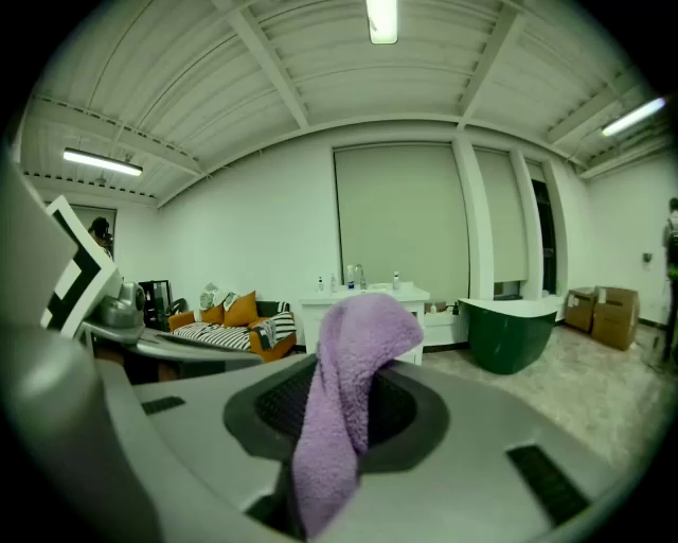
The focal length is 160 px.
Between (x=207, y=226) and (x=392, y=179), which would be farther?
(x=207, y=226)

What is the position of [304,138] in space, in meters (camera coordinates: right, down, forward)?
(-0.467, -1.732, 1.659)

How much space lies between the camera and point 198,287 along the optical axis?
6.881ft

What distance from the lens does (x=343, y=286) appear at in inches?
64.60

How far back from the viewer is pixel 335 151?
1.751 m

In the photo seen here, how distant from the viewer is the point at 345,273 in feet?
6.068

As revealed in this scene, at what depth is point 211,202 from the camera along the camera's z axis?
6.447 feet

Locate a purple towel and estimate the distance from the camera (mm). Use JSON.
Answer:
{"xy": [354, 350], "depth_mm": 85}

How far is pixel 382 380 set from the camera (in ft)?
0.238

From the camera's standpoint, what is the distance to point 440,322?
1.540 m

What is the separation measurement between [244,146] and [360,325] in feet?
8.722

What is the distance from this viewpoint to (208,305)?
174.6cm

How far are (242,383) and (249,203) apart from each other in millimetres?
2335

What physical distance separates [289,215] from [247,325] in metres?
1.357

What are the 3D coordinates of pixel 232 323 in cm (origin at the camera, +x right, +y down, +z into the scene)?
(-129.1, 59.2, 164.8)

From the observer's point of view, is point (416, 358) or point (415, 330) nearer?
point (415, 330)

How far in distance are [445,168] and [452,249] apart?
3.372ft

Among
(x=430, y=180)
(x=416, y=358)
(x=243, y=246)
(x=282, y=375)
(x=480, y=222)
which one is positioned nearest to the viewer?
(x=282, y=375)
